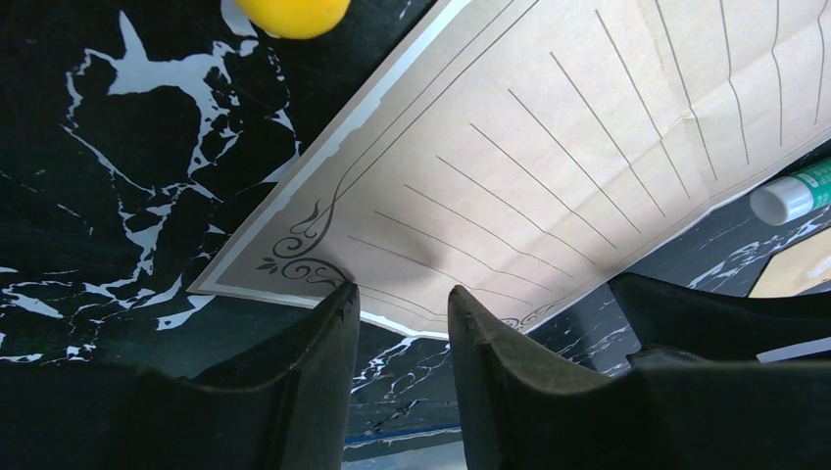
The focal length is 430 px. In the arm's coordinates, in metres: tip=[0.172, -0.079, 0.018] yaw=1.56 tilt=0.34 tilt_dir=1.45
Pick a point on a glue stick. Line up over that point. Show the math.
Glue stick: pixel (795, 195)
Spot straight below the gripper: (396, 277)
Offset right in the image ≈ 0.181 m
Offset up in the image ≈ -0.005 m, ignoring height (the point only appears above the landing spot because of the viewpoint)
Image right, in the arm's axes = (cos(yaw), sin(yaw)) = (cos(1.56), sin(1.56)) = (0.011, 1.000)
Image up, in the arm's axes = (-sin(yaw), cos(yaw)) = (-1.000, 0.011)
Move = offset right × image right + offset up × image up = 0.181 × (0.011, 1.000) + (-0.005) × (-1.000, 0.011) = (0.007, 0.181) m
Target = tip + move = (0.172, -0.079) + (0.007, 0.181) = (0.179, 0.102) m
Distance to move = √(0.007² + 0.181²) = 0.181 m
Already lined up (within 0.02 m)? 0.181 ≥ 0.02, so no
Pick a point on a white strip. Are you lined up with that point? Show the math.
White strip: pixel (801, 350)
Spot straight below the gripper: (396, 277)
Offset right in the image ≈ 0.194 m
Offset up in the image ≈ -0.073 m
Image right, in the arm's axes = (cos(yaw), sin(yaw)) = (cos(1.56), sin(1.56)) = (0.011, 1.000)
Image up, in the arm's axes = (-sin(yaw), cos(yaw)) = (-1.000, 0.011)
Move = offset right × image right + offset up × image up = 0.194 × (0.011, 1.000) + (-0.073) × (-1.000, 0.011) = (0.075, 0.193) m
Target = tip + move = (0.172, -0.079) + (0.075, 0.193) = (0.247, 0.114) m
Distance to move = √(0.075² + 0.193²) = 0.207 m
Lined up (within 0.02 m)? 0.207 ≥ 0.02, so no
